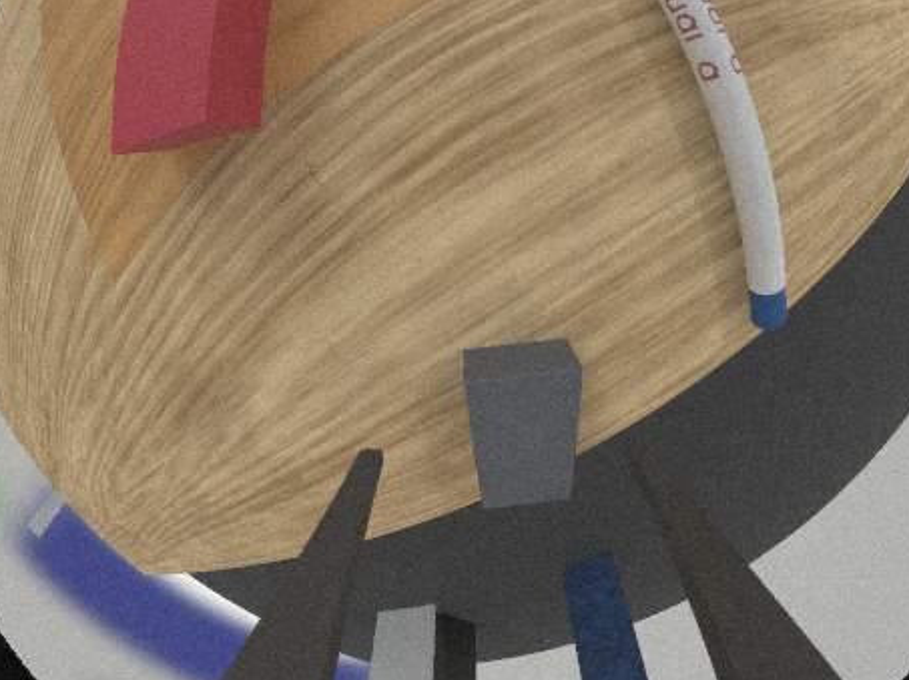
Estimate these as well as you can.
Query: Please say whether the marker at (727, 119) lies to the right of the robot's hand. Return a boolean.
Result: True
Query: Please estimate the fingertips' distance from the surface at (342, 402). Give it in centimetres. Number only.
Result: 5.7
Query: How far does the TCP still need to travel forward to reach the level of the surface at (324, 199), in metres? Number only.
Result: 0.014
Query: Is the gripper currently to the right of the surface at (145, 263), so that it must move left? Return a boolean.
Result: True
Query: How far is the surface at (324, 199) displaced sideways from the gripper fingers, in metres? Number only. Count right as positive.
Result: -0.050
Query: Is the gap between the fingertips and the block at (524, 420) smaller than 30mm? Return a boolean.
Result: True
